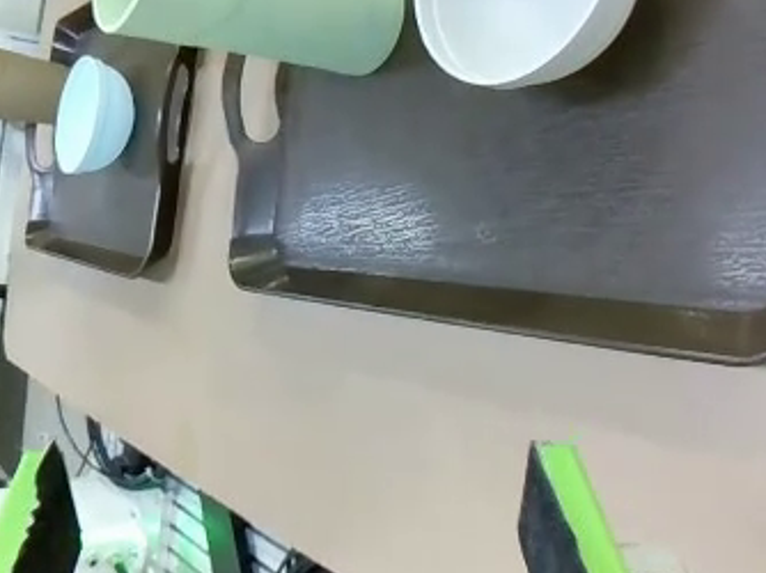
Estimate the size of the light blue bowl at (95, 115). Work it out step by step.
Physical size: about 10.2 cm
Edges: (95, 60), (95, 170)
Size in pixels = 170 - 60 = 110 px
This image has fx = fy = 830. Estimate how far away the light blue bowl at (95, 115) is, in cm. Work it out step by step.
Depth = focal length * physical size / size in pixels = 830 * 10.2 / 110 = 77.0 cm
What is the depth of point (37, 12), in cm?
431.8
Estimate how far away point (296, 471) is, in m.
0.52
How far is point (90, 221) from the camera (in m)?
0.86
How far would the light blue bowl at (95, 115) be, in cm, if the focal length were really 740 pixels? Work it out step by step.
Depth = focal length * physical size / size in pixels = 740 * 10.2 / 110 = 68.6 cm
